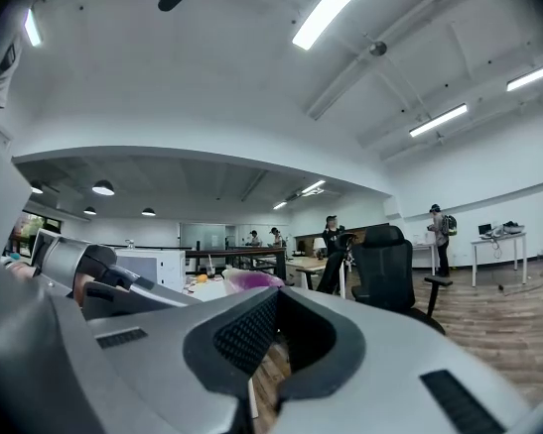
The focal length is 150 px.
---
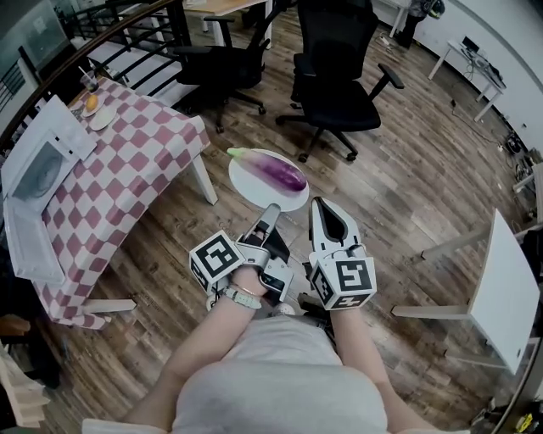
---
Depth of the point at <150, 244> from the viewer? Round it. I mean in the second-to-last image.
Approx. 4.5 metres.
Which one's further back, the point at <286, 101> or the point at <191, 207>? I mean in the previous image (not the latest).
The point at <191, 207>.
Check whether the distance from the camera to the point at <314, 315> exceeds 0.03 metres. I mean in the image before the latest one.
Yes.
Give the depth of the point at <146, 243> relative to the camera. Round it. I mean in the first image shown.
Approx. 4.5 metres.
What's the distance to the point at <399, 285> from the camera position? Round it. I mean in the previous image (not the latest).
Approx. 0.8 metres.
